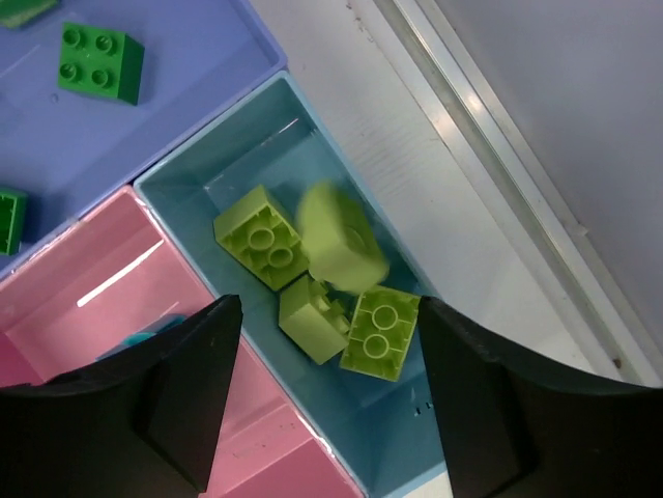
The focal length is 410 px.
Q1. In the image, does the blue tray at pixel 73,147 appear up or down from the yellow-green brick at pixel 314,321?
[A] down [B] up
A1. [B] up

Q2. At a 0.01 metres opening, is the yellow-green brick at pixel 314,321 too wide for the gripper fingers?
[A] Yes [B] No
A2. [A] Yes

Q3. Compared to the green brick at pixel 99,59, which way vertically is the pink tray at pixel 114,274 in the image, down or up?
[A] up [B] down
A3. [B] down

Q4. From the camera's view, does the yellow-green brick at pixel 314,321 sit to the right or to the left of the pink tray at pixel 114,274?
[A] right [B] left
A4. [A] right

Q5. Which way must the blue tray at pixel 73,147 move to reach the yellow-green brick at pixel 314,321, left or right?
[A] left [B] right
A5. [B] right

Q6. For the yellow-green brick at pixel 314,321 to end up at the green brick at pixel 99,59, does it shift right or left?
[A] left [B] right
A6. [A] left

